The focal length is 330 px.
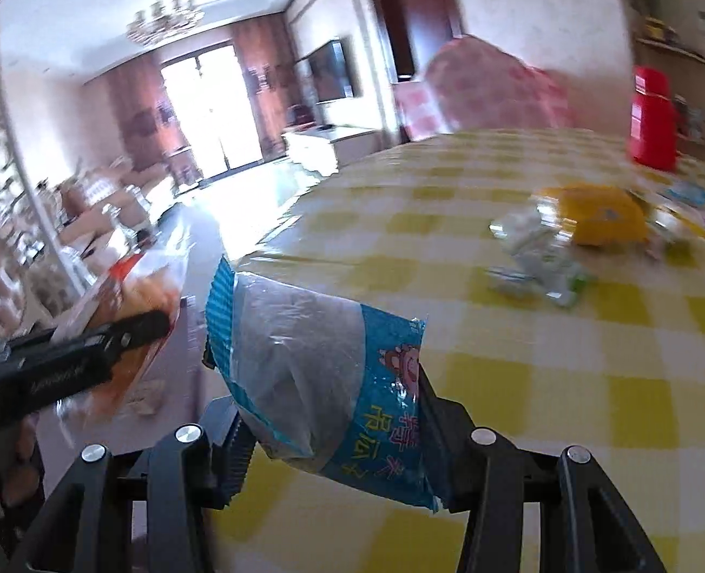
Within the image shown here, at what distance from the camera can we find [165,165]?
14.100 feet

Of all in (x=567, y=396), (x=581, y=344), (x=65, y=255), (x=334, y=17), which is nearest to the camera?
(x=567, y=396)

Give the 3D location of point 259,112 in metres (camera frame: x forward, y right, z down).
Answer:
(4.601, -1.428, -2.757)

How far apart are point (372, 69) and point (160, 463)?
3191mm

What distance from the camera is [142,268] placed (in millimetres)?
170

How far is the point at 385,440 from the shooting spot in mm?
85

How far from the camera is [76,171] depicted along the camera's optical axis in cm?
290.9

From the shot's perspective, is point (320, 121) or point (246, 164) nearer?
point (320, 121)

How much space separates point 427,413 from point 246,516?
13.2cm

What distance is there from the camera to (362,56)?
8.428 feet

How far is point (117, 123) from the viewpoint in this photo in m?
3.70

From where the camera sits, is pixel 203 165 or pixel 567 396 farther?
pixel 203 165

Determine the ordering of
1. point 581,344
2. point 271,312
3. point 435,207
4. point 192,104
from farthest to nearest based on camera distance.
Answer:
point 192,104, point 435,207, point 581,344, point 271,312

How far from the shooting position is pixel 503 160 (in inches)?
22.70

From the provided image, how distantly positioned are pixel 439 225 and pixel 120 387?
0.35 metres

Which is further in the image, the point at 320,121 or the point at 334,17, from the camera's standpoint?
the point at 320,121

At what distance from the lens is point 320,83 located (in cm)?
369.3

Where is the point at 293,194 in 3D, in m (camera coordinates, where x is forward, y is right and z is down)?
(3.282, -0.596, -0.941)

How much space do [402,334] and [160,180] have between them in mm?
4697

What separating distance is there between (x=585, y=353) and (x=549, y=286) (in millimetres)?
69

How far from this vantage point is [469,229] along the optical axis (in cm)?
36.2

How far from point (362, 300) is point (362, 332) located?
0.19m

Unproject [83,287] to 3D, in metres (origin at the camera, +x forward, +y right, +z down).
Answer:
(1.385, -1.469, 0.000)
